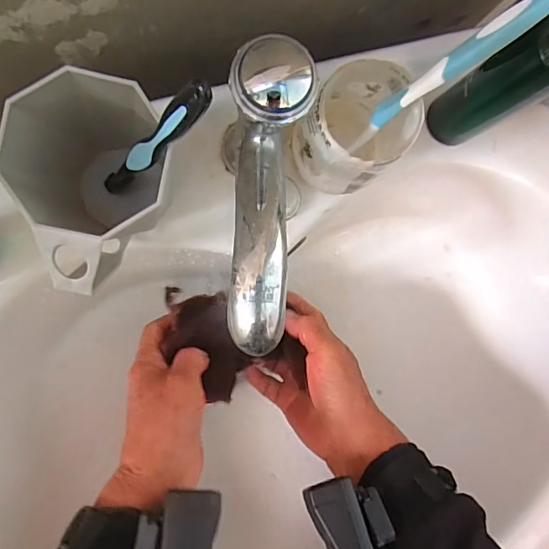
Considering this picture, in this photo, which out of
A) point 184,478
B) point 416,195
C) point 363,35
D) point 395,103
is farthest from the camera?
point 363,35

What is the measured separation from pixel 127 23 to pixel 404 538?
0.42 metres

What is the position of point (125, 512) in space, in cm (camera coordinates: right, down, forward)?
(-9.2, 14.8, 29.0)

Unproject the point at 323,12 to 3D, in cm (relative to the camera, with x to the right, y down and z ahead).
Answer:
(4.3, -23.2, 41.3)

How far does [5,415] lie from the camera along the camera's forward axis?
37.0 cm

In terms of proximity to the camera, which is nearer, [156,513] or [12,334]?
[156,513]

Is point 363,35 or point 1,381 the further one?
point 363,35

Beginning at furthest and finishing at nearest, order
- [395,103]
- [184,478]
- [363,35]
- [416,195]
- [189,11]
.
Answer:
[363,35] > [416,195] > [189,11] > [184,478] > [395,103]

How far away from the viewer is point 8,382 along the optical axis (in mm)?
367

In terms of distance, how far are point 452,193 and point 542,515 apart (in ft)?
0.93

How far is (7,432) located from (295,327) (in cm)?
24.9

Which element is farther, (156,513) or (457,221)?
(457,221)

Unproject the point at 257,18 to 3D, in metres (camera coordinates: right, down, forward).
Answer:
(-0.015, -0.218, 0.398)

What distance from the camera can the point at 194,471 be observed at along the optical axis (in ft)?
1.14

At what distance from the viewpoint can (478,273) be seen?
18.63 inches

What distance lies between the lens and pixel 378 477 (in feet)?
1.11

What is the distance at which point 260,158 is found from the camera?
270 millimetres

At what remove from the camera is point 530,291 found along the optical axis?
440mm

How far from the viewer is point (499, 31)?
0.23 m

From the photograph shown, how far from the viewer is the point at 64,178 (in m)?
0.30

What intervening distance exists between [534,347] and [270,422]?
10.48 inches

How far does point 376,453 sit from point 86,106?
306mm

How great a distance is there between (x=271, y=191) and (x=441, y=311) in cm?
30.7
